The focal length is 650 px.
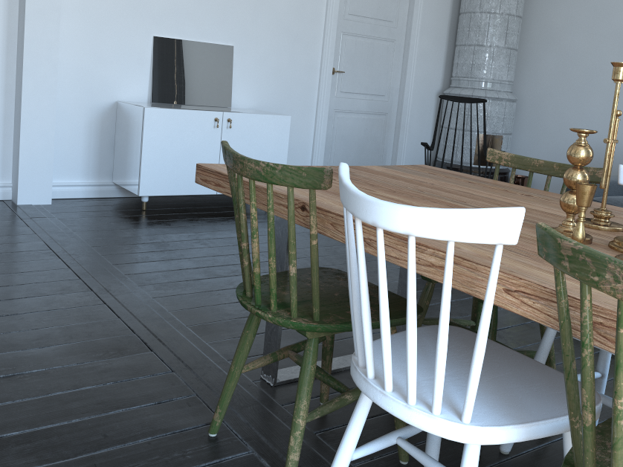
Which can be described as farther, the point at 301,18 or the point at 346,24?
the point at 346,24

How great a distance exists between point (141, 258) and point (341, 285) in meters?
1.87

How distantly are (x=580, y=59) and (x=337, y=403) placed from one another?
17.6 ft

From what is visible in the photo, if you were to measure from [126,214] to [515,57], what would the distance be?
4108 millimetres

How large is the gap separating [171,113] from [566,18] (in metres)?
3.96

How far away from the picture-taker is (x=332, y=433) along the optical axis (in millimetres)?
1978

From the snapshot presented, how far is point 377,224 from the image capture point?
1154 mm

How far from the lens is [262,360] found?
1899 mm

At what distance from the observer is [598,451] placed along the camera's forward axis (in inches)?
45.0

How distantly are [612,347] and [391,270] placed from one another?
2757 mm

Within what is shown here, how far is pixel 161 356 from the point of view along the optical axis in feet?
7.71

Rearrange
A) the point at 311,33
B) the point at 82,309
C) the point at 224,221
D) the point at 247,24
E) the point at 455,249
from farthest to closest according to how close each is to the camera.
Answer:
1. the point at 311,33
2. the point at 247,24
3. the point at 224,221
4. the point at 82,309
5. the point at 455,249

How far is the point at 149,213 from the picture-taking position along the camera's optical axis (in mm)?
4524

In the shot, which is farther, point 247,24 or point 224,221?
point 247,24

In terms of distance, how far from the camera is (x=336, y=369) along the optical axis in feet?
7.79

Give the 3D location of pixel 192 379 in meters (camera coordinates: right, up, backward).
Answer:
(-0.39, -0.48, -2.21)

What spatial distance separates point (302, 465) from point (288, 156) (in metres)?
4.21

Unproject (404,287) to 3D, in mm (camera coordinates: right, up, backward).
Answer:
(356, -203, -2549)

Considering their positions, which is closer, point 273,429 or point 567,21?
point 273,429

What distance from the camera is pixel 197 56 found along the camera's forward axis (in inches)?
198

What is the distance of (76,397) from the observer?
2.02 m

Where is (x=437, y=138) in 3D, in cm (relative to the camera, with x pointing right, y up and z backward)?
(133, 100, -686)

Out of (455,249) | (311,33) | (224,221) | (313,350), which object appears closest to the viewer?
(455,249)
